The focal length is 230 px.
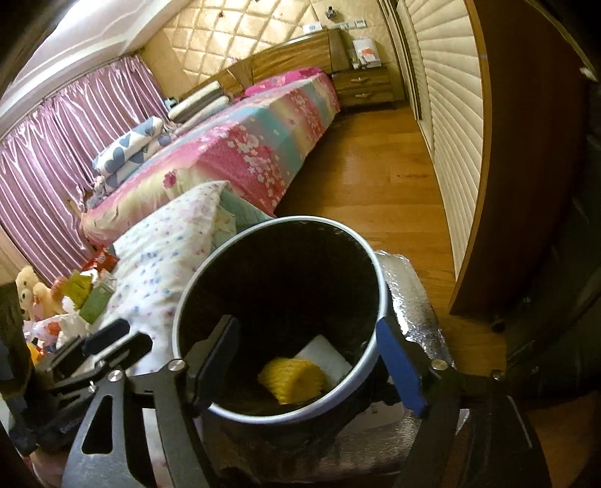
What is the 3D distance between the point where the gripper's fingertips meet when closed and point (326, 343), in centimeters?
18.0

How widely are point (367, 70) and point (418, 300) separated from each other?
81.50 inches

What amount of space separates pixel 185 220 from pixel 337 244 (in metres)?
0.228

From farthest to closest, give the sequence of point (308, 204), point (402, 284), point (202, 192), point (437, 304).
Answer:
1. point (308, 204)
2. point (437, 304)
3. point (402, 284)
4. point (202, 192)

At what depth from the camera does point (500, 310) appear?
0.435m

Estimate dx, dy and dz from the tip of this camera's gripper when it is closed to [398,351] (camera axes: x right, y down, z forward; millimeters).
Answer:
(37, 2, -46)

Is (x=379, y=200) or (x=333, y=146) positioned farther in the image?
(x=333, y=146)

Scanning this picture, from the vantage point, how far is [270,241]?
25.7cm

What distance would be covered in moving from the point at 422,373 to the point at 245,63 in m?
2.847

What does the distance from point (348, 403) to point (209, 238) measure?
273 mm

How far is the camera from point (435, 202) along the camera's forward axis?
0.822 metres

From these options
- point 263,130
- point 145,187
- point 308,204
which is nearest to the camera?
point 145,187

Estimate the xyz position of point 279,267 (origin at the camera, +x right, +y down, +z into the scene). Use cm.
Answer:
(-3.0, 1.1, 27.2)

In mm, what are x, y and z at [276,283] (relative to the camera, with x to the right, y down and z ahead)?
(-35, 31, 280)

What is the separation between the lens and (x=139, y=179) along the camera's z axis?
2.701ft

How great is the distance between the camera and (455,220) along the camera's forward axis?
2.053 ft

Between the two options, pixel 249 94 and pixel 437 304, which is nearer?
pixel 437 304

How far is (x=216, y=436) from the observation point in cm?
14.0

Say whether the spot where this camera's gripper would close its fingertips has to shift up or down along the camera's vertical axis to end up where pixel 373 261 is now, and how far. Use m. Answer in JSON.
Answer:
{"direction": "up", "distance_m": 0.034}

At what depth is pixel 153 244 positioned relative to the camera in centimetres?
30.0

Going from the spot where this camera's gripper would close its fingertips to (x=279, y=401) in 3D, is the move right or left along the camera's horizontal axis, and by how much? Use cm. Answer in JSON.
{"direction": "left", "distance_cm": 3.0}

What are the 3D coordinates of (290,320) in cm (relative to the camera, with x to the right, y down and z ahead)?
(-1.9, 8.2, 29.6)

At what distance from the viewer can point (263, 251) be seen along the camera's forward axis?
262 mm

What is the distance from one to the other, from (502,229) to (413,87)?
1563mm

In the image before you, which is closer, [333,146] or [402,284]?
[402,284]

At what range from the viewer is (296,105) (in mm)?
1100

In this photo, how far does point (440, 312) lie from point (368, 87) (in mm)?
1979
